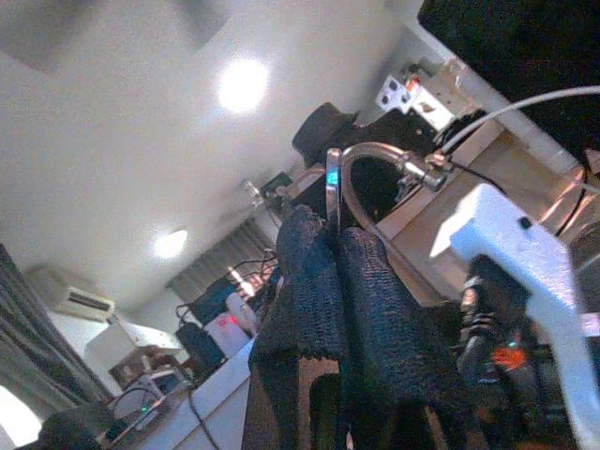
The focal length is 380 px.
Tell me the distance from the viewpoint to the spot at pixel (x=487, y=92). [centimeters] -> 62.4
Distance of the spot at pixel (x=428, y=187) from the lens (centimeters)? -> 42.3
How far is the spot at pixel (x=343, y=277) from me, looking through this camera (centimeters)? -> 7.8
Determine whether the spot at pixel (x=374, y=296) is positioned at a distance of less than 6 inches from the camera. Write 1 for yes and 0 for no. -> 1
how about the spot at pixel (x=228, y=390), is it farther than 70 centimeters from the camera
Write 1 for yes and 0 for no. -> 0
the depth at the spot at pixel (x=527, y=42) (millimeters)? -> 527
